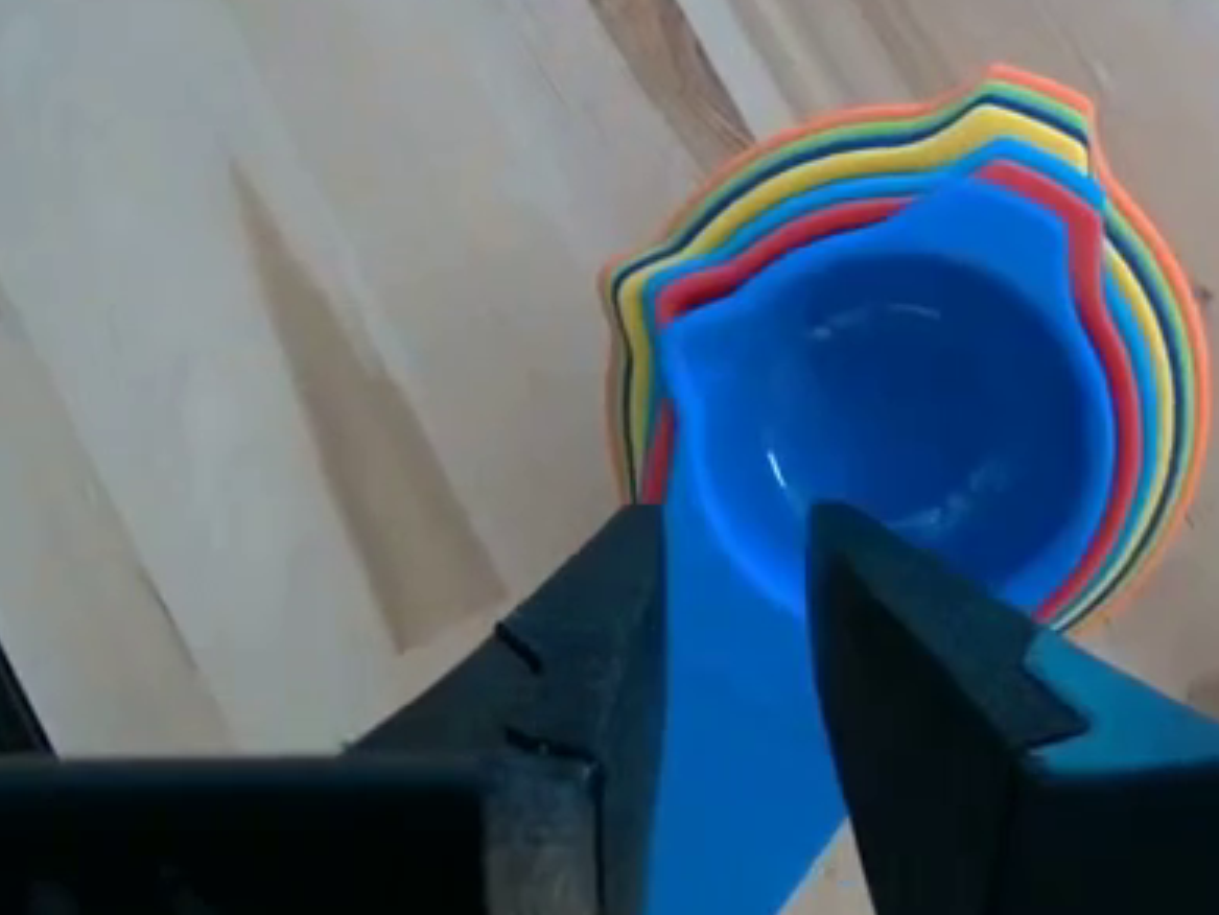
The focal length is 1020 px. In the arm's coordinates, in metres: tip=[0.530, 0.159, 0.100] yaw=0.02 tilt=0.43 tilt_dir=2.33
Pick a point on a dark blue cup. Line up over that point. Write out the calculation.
Dark blue cup: at (897, 430)
Where the gripper would land: (793, 499)
Gap right in the image ≈ 0.013 m
Gap up in the image ≈ 0.009 m
Image right, in the arm's axes = (cos(yaw), sin(yaw)) = (cos(0.02), sin(0.02)) = (1.000, 0.020)
Image up, in the arm's axes = (-sin(yaw), cos(yaw)) = (-0.020, 1.000)
Move = gap right * image right + gap up * image up = 0.013 * (1.000, 0.020) + 0.009 * (-0.020, 1.000) = (0.013, 0.009) m
Goal = tip + move = (0.530, 0.159) + (0.013, 0.009) = (0.543, 0.168) m
Length of the move = sqrt(0.013^2 + 0.009^2) = 0.016 m
Already lined up (within 0.02 m)? 0.016 < 0.02, so yes
